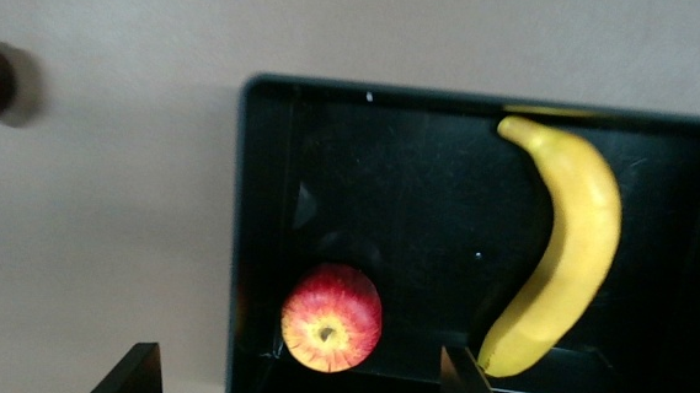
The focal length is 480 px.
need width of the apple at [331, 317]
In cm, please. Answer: 6.7 cm
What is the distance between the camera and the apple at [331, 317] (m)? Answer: Looks like 0.313 m.
